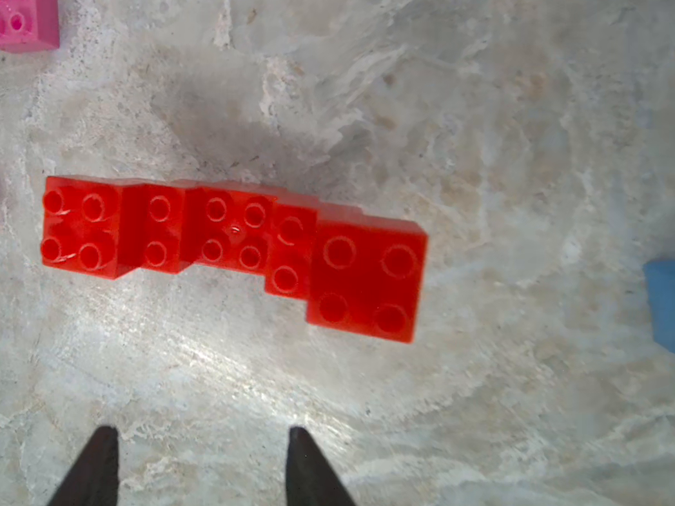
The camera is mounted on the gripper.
1. is the point at (638, 470) more distant from the lens than the counter at (489, 17)
yes
2. is the point at (201, 211) more distant from the lens than the point at (71, 189)
yes
3. is the point at (158, 219) more distant from the lens than the point at (20, 470)
no
